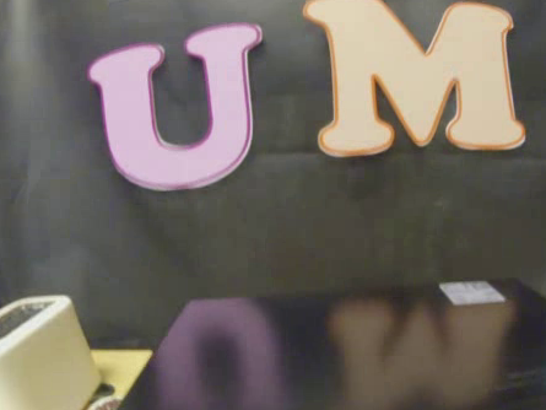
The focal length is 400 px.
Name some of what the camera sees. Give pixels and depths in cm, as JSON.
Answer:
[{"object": "white pop-up toaster", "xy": [17, 375], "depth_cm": 34.4}, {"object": "black toaster oven", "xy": [367, 366], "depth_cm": 20.6}]

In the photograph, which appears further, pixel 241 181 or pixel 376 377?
pixel 241 181

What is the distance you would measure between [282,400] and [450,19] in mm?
687

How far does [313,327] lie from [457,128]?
1.609 feet

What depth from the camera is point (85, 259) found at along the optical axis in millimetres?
709

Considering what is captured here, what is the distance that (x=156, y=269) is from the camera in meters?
0.696

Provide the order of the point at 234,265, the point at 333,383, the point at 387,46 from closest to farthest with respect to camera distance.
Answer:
the point at 333,383 → the point at 387,46 → the point at 234,265

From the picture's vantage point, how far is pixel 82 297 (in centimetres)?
72.1

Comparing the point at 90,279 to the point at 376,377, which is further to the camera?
the point at 90,279

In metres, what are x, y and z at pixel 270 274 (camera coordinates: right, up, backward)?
(-0.005, -0.134, -0.672)

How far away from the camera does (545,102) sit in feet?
1.887

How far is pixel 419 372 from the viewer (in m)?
0.192

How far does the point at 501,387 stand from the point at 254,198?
528 mm

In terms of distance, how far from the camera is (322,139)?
0.624 meters

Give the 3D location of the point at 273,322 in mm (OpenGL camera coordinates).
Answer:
(-1, -100, -291)

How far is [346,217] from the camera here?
64.3 centimetres

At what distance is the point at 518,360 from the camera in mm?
186

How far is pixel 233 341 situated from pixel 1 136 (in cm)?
75.5
